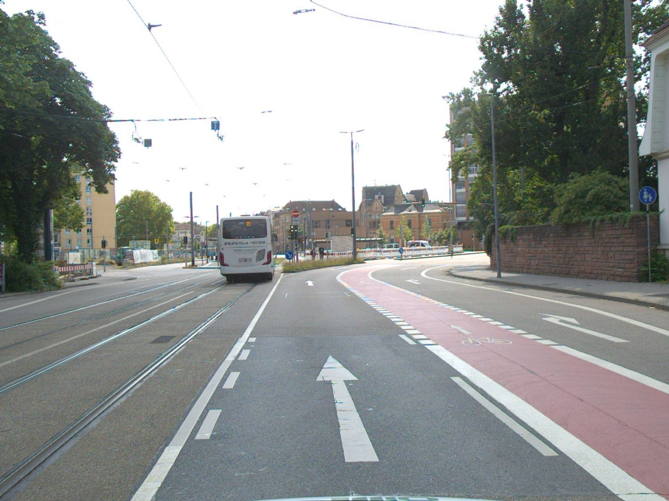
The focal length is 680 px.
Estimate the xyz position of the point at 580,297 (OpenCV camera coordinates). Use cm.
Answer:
(718, 131, 1950)

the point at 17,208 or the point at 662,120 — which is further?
the point at 17,208

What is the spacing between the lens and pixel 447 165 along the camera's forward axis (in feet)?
198

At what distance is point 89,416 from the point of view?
657 centimetres

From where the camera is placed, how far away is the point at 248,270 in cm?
3333

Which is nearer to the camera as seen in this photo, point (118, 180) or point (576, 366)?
point (576, 366)

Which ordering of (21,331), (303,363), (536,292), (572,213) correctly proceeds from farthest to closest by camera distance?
1. (572,213)
2. (536,292)
3. (21,331)
4. (303,363)

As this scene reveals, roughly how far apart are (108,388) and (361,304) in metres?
11.7

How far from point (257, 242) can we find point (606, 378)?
2673 centimetres

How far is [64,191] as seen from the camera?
33031 mm

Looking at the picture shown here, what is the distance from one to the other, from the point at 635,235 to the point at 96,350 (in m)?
19.4

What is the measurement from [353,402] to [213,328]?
24.2 ft

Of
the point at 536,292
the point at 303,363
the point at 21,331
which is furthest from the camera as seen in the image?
the point at 536,292

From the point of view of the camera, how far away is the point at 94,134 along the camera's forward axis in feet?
108

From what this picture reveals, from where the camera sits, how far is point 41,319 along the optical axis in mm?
17642

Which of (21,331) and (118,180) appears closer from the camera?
(21,331)

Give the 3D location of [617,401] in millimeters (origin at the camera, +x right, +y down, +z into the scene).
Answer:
(2746, 1396, 6507)

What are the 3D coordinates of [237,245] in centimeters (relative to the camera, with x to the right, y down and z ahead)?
(-475, -25, 3330)

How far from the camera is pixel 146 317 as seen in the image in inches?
659

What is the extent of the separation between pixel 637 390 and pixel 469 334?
4.88m

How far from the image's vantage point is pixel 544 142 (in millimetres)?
35411

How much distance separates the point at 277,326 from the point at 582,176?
20.0 metres

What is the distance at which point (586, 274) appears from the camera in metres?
28.2
